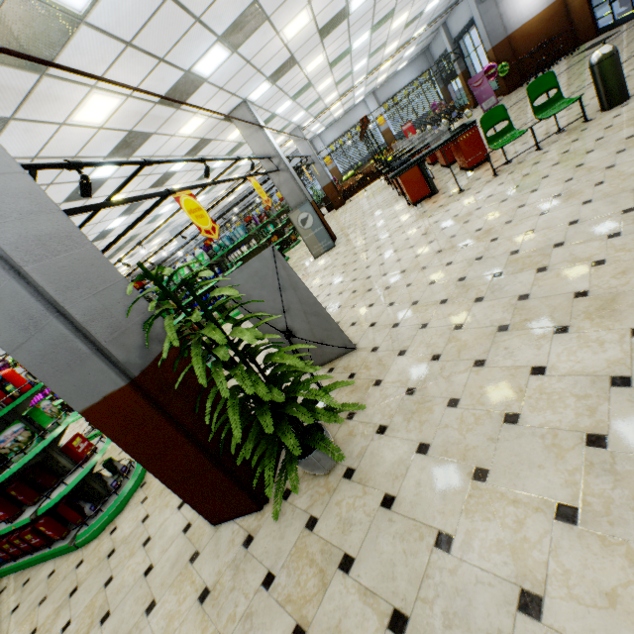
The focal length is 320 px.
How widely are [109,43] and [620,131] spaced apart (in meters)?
7.44

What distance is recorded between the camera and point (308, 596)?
1930 mm

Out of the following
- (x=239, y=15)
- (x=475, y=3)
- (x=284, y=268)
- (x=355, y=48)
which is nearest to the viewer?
(x=284, y=268)

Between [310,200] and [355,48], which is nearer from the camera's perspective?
[310,200]

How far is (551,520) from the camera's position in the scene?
1.55m

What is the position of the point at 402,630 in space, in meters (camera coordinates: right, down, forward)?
(0.42, 1.53, 1.54)

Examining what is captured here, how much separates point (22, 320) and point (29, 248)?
0.48 meters

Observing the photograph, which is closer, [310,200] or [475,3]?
[310,200]

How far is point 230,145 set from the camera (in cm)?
1259

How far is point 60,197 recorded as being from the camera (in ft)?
24.4

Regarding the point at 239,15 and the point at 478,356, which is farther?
the point at 239,15

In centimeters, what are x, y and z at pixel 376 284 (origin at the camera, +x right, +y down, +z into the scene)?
(103, -55, 544)

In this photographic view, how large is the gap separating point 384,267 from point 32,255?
4.97 meters

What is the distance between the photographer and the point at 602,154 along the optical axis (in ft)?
14.5

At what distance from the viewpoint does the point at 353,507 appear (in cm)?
224

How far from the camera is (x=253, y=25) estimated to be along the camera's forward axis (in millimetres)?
6266

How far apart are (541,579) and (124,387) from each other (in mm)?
2603

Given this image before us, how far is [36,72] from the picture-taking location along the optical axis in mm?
4074

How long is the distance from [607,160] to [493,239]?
5.76 ft

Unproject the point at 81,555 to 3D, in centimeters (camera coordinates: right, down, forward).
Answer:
(-292, 295, 393)

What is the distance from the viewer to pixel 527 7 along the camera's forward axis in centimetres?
1442

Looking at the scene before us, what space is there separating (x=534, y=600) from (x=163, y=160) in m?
5.56

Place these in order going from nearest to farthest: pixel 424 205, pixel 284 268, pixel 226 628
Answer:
pixel 226 628 → pixel 284 268 → pixel 424 205
